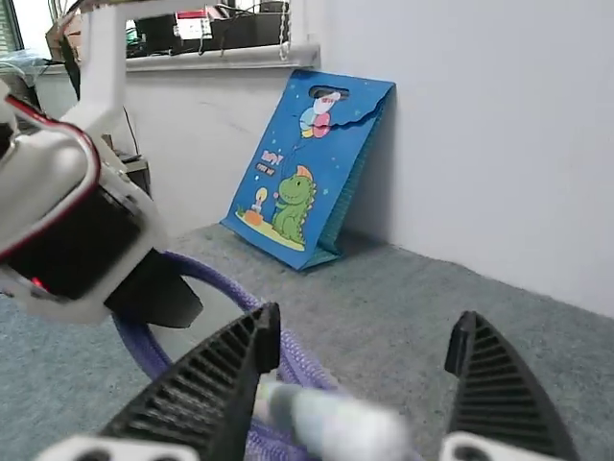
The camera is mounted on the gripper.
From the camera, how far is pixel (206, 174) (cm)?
96.3cm.
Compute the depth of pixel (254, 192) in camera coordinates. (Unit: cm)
63.6cm.
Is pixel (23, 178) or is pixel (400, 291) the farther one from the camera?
Pixel (400, 291).
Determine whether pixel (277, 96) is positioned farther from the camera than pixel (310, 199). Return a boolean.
True
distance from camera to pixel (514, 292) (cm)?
48.7cm.
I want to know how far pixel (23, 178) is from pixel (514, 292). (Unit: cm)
48.3cm.
